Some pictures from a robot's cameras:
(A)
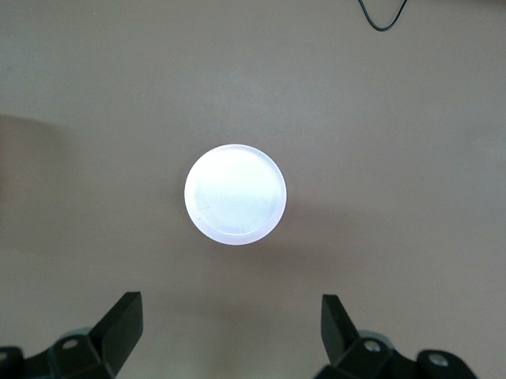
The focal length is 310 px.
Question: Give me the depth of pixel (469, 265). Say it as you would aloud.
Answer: Five hundred eighty-three millimetres.

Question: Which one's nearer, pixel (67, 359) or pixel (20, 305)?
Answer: Pixel (67, 359).

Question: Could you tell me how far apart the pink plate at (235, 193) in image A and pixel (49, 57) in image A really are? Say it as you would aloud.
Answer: Four hundred eighteen millimetres.

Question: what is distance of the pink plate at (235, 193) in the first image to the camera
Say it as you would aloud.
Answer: Five hundred seventy-two millimetres.

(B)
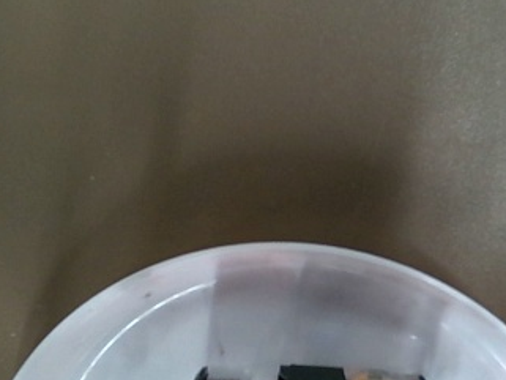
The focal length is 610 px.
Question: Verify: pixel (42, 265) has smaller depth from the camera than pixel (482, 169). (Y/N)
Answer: N.

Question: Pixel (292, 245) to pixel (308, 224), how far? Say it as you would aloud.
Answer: Eighteen millimetres.

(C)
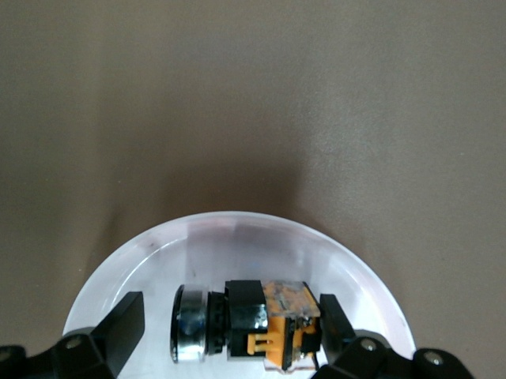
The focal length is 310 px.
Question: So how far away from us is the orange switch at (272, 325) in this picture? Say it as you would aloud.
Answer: One hundred thirty-five millimetres.

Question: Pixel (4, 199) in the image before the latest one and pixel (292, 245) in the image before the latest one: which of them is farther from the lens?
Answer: Pixel (4, 199) in the image before the latest one.

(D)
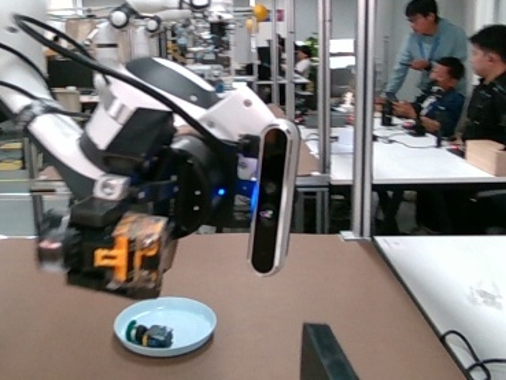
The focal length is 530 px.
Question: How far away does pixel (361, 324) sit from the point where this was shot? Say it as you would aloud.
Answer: One thousand twenty-eight millimetres.

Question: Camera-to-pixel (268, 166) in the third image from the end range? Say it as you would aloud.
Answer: One hundred eighty millimetres.

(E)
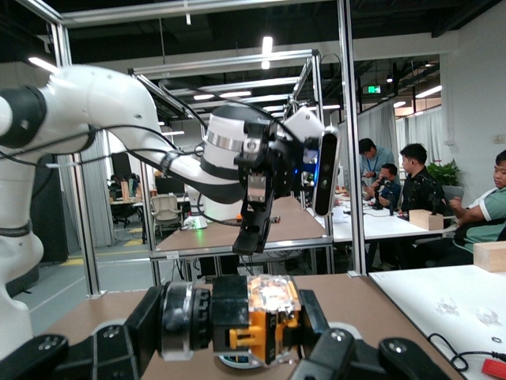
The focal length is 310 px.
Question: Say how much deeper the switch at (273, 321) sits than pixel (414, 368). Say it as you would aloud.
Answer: Forty-four millimetres.

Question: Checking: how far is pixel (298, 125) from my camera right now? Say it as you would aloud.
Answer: Four hundred twenty-one millimetres.

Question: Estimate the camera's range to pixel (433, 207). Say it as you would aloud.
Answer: One thousand nine hundred seventy-seven millimetres.

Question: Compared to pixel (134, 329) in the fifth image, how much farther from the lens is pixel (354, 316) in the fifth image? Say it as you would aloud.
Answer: Eight hundred forty-two millimetres.

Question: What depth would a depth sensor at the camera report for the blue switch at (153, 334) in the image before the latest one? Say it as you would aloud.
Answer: Nine hundred forty-six millimetres.

